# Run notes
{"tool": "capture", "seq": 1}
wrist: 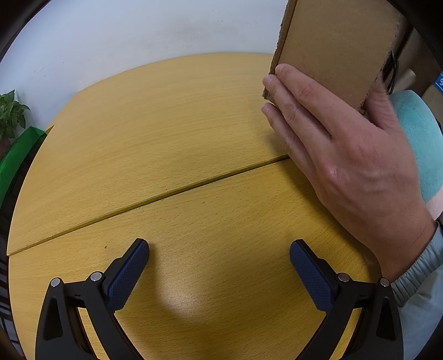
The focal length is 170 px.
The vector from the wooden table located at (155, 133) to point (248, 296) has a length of 0.213 m.
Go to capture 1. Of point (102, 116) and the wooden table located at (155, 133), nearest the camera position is the wooden table located at (155, 133).
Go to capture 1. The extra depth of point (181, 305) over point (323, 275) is 0.032 m.
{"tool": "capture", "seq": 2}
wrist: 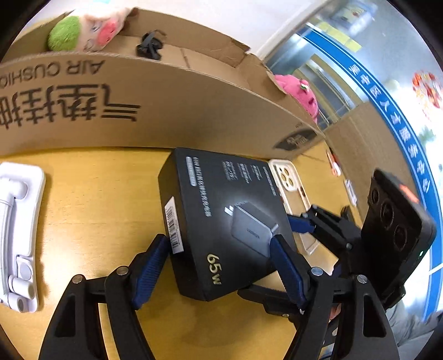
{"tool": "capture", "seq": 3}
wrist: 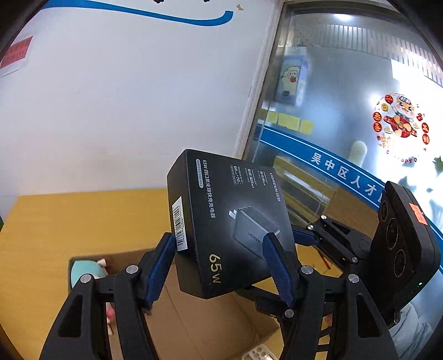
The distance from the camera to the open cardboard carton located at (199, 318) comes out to 0.350 m.
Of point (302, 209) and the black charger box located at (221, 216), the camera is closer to the black charger box located at (221, 216).
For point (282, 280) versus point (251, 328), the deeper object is point (251, 328).
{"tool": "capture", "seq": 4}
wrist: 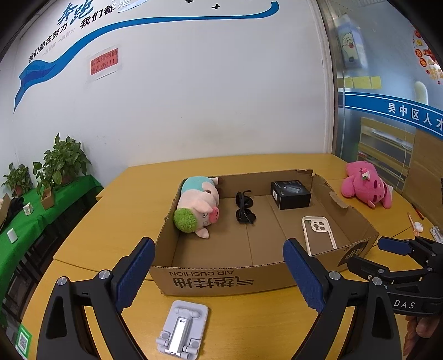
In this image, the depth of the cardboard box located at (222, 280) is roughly 0.239 m.
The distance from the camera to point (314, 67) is 0.735 m.
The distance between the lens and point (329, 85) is 0.775 m.
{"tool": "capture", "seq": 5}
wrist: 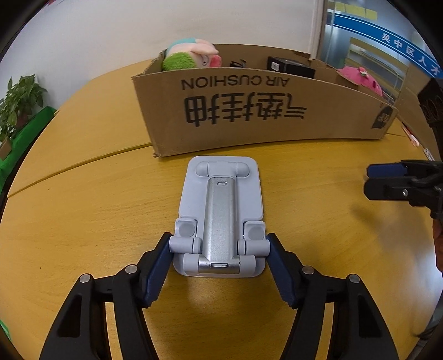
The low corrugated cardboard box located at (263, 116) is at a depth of 0.156 m.
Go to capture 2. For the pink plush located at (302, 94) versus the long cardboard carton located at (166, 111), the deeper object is the pink plush.
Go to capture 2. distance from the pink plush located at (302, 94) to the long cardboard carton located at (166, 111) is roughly 0.492 m
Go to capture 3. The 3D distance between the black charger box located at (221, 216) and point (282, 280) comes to 0.058 m.
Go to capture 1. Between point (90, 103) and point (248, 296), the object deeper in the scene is point (90, 103).
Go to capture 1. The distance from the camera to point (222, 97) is 0.270 m.
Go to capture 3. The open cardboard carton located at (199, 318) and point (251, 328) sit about 0.146 m from each other.
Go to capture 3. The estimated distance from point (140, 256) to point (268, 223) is 0.411 m.
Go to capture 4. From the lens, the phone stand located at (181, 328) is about 0.193 m away.
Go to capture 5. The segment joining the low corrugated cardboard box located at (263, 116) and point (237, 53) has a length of 0.354 m.
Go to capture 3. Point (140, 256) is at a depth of 0.415 m.
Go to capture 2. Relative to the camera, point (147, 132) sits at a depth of 0.126 m.
